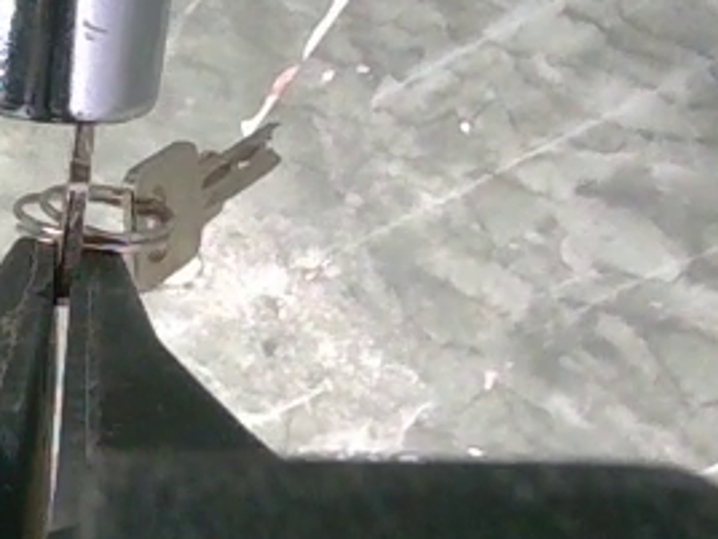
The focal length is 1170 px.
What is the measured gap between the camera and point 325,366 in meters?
0.298

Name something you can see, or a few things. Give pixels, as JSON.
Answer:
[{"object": "ring", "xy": [41, 207]}, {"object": "thin key", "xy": [79, 148]}]

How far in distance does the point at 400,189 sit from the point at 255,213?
0.038m

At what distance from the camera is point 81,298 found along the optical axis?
0.382 feet

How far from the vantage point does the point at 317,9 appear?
29.2 cm

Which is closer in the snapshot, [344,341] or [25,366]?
[25,366]

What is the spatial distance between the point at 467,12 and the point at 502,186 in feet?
0.136

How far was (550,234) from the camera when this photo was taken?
0.912 ft

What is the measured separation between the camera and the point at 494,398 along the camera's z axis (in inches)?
11.23

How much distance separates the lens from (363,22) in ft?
0.946

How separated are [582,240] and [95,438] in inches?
8.10

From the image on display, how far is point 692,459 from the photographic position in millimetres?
272

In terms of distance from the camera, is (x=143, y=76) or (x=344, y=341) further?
(x=344, y=341)

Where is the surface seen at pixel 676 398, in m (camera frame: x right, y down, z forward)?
(0.065, 0.026, 0.272)

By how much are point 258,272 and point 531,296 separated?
6.7 cm

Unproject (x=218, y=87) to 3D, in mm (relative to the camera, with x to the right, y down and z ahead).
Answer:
(-37, -48, 303)

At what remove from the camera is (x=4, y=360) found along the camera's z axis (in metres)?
0.097

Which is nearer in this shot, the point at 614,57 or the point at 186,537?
the point at 186,537
